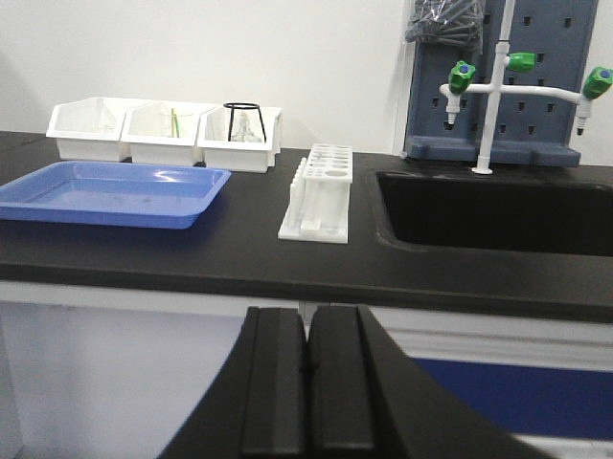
Of the point at <283, 72> and the point at <71, 224>, nearest the camera position is the point at <71, 224>.
Of the two, the point at <218, 401> and the point at <485, 65>, the one nearest the camera is the point at <218, 401>.
The distance from the camera to the point at <39, 50> comes out to 123.4 centimeters.
Along the camera's viewing axis, the point at <440, 244> is 108.8 centimeters out.
The estimated depth of the point at <532, 88> from the camera is 100.6 centimeters.
Taking depth into account, the point at <440, 244> and the point at <71, 224> are 75.9 centimeters apart.
